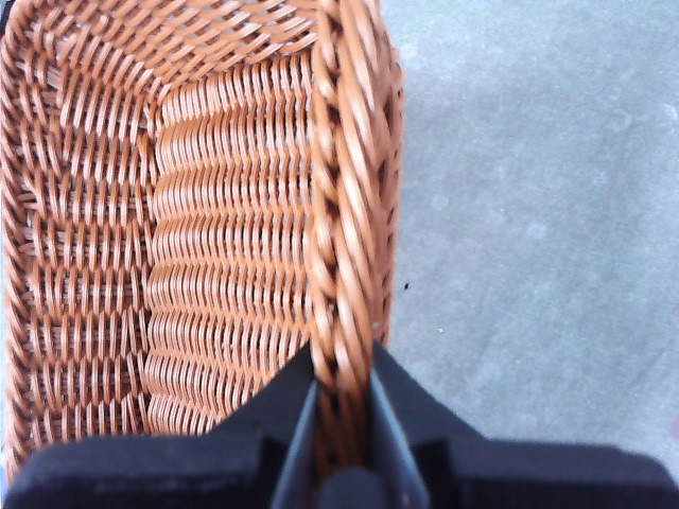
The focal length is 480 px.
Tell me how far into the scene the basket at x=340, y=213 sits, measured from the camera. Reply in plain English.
Approximately 10.1 cm.
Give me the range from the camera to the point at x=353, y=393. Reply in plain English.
Around 9.5 cm.
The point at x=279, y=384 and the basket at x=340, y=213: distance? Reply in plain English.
Roughly 3.8 cm.
